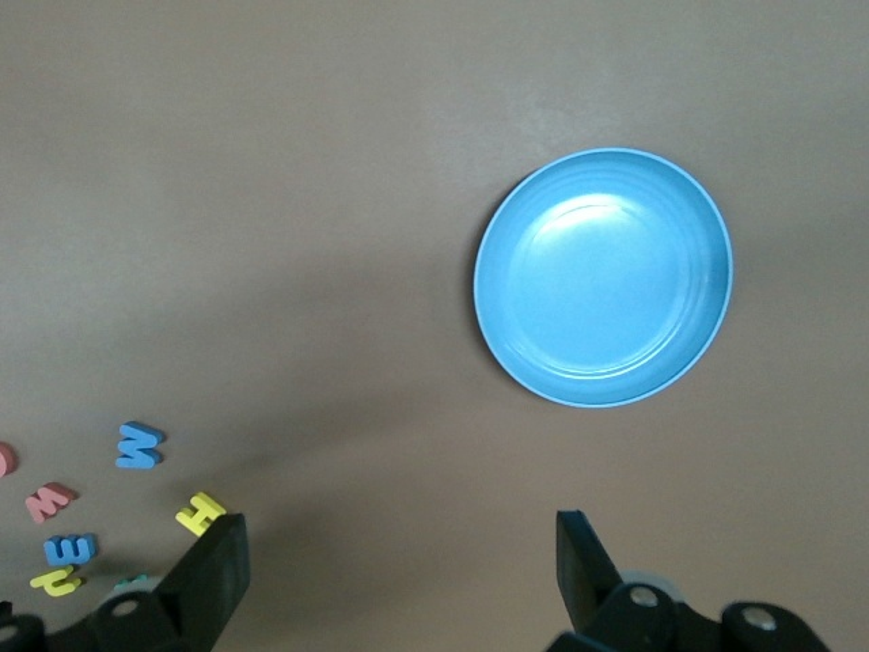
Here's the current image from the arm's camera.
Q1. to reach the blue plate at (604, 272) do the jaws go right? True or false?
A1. True.

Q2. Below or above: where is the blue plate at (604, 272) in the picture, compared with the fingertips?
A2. Above.

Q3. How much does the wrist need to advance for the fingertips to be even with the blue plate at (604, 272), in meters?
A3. About 0.259 meters.

